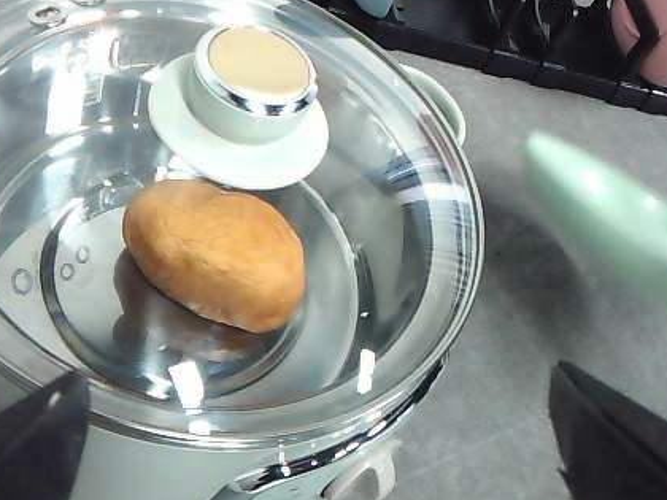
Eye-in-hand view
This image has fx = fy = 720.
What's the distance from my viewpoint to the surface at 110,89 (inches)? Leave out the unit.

14.5

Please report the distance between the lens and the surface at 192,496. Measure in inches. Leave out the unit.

10.7

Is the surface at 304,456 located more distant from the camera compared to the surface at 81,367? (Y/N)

N

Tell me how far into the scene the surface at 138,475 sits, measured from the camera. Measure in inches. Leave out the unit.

10.0

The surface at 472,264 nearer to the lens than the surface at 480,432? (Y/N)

Y

